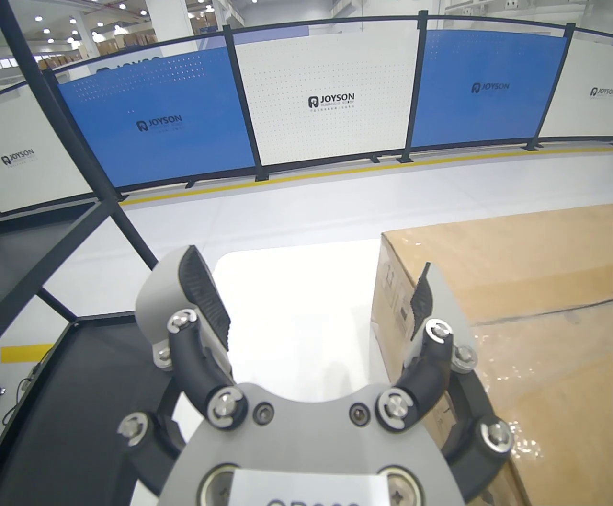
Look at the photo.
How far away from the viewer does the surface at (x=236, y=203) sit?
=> Roughly 193.5 centimetres.
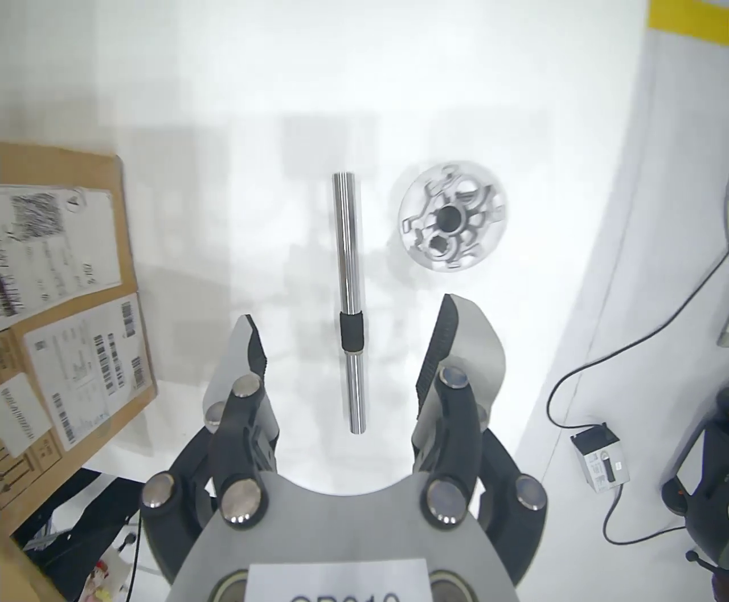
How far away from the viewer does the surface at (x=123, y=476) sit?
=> Roughly 34.6 centimetres.
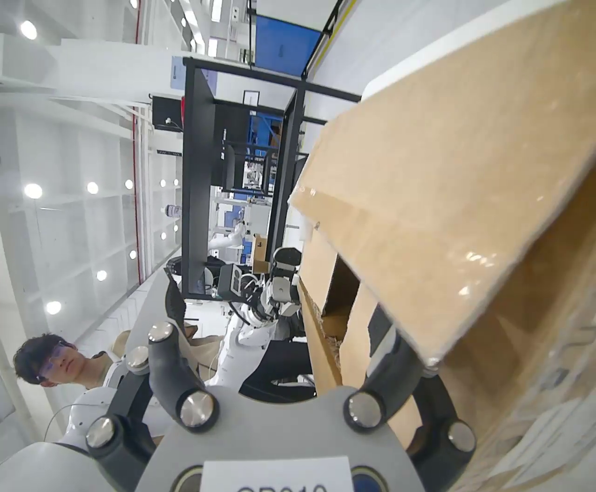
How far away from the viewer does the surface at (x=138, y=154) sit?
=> Roughly 466.3 centimetres.
